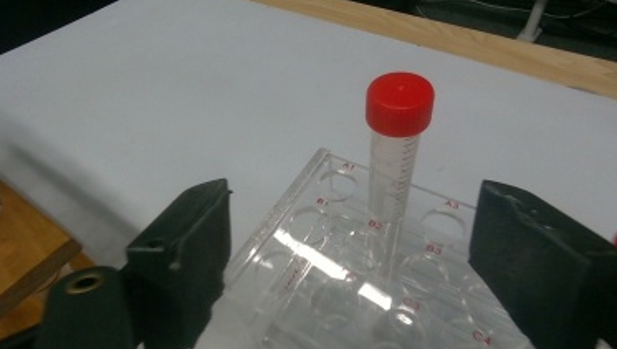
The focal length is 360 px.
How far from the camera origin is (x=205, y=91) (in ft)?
1.11

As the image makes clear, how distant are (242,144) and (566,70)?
0.32 metres

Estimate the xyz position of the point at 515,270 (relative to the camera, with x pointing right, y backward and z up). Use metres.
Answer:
(0.048, -0.081, -0.022)

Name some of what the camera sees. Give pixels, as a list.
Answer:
- clear plastic rack [354,275]

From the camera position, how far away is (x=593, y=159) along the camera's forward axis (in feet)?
0.81

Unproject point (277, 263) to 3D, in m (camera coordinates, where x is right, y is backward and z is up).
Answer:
(-0.012, -0.137, -0.034)

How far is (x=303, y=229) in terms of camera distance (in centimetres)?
14.6

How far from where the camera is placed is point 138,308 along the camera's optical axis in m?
0.07

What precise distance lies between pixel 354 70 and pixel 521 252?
28.8 cm

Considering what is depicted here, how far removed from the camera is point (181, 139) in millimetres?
296

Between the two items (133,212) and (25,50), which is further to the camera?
(25,50)

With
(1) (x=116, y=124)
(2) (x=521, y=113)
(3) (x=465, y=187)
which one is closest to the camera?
(3) (x=465, y=187)

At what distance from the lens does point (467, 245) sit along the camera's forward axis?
0.446ft

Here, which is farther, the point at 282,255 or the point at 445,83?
the point at 445,83

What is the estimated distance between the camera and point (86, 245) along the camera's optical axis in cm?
23.4

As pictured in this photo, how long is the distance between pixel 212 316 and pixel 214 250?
0.13 m

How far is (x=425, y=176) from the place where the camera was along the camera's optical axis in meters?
0.25

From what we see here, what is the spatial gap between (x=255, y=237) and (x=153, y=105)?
240 millimetres
